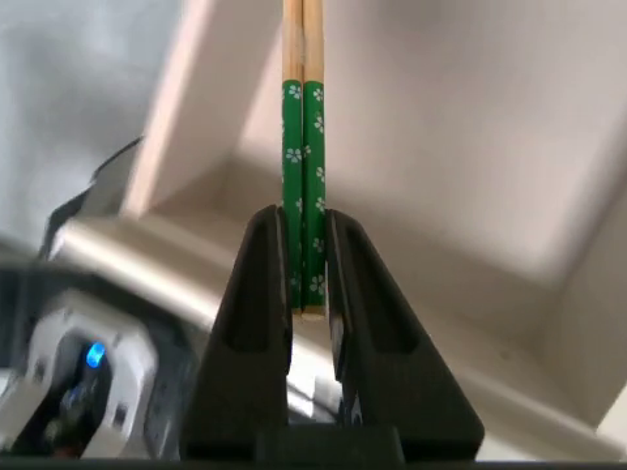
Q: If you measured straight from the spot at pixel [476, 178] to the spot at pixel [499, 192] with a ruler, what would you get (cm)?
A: approx 2.3cm
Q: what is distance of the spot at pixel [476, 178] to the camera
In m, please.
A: Close to 0.392m.
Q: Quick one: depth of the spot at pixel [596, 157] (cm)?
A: I'd estimate 36.8cm.
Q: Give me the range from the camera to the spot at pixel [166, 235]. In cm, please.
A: About 32.1cm from the camera.
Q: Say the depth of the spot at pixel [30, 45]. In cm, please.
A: Estimated at 84.6cm.
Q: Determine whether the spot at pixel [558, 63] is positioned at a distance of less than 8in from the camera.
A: No
